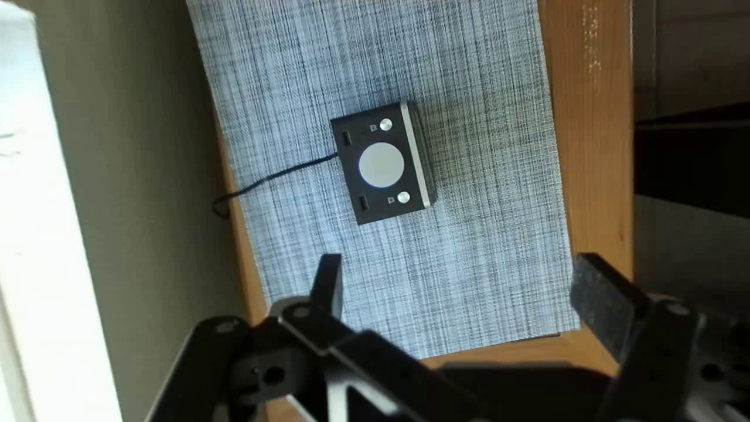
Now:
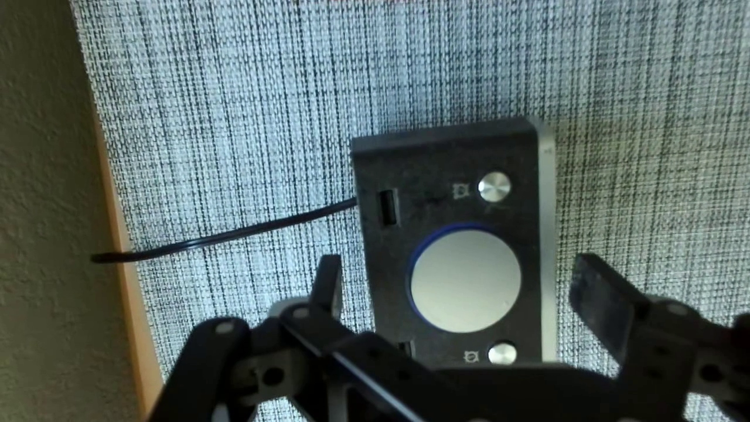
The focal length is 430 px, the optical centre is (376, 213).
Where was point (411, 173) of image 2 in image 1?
[353, 123]
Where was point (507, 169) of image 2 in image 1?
[389, 117]
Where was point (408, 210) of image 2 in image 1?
[354, 138]
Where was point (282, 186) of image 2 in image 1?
[305, 150]
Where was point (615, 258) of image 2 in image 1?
[475, 167]
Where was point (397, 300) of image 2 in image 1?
[355, 176]
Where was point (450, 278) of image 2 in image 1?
[374, 163]
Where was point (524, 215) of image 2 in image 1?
[400, 134]
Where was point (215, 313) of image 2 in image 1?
[278, 220]
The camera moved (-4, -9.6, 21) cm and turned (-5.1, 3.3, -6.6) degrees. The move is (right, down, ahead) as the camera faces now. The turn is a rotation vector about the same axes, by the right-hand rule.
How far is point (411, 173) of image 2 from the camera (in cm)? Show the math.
Same point in image 1: (353, 123)
Lens distortion: small
Corrected for the turn = (353, 123) rotated by (5.1, -3.3, 6.6) degrees = (340, 78)
Parallax in y = 78 - 173 = -95 px
Pixels from centre = 78 - 213 = -135 px
Depth = (focal length * move down - pixels from centre * move ahead) / parallax = (430 * (-9.6) - (-135) * 21) / (-95) = (-4128 - (-2835)) / (-95) = -1293 / (-95) = 13.6 cm
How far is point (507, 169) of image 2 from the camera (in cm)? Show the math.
Same point in image 1: (389, 117)
Lens distortion: small
Corrected for the turn = (389, 117) rotated by (5.1, -3.3, 6.6) degrees = (378, 77)
Parallax in x = 378 - 507 = -129 px
Pixels from centre = 378 - 376 = 2 px
Depth = (focal length * move right - pixels from centre * move ahead) / parallax = (430 * (-4) - 2 * 21) / (-129) = (-1720 - 42) / (-129) = -1762 / (-129) = 13.7 cm
